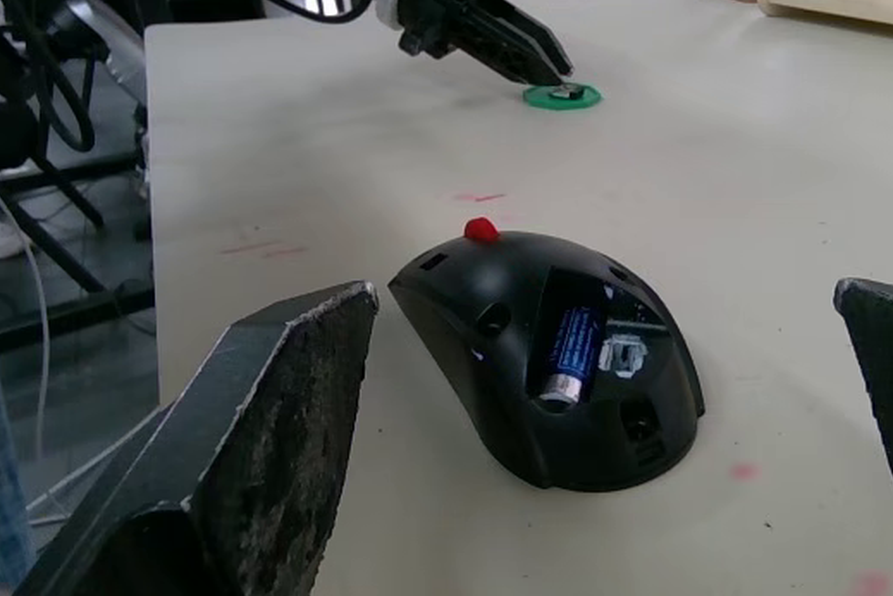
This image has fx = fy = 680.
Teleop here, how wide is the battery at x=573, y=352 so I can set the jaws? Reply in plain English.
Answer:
The battery at x=573, y=352 is approximately 0.011 m in width.
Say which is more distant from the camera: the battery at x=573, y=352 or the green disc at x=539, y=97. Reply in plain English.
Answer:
Of the battery at x=573, y=352 and the green disc at x=539, y=97, the camera is farther from the green disc.
